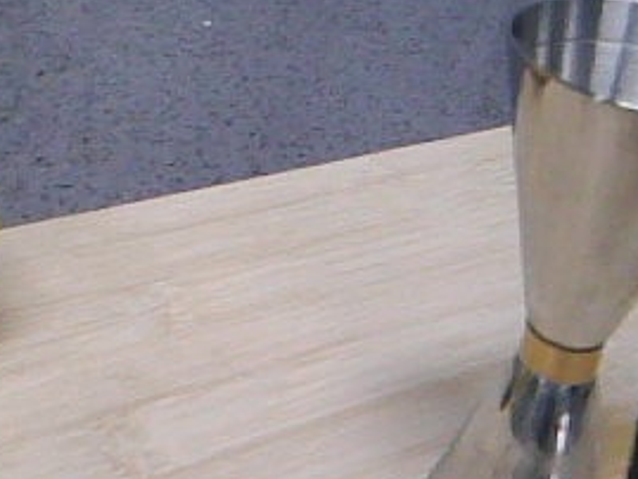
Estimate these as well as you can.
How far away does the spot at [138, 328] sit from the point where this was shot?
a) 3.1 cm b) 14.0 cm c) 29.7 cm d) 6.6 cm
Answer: c
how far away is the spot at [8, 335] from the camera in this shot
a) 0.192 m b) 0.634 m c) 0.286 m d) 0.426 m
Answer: c
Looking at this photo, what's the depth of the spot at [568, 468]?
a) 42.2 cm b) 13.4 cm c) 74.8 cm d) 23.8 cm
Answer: d
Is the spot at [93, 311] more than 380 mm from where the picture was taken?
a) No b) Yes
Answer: a
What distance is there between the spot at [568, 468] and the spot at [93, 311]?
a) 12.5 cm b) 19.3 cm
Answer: a
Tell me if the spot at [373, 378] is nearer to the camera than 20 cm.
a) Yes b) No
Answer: b
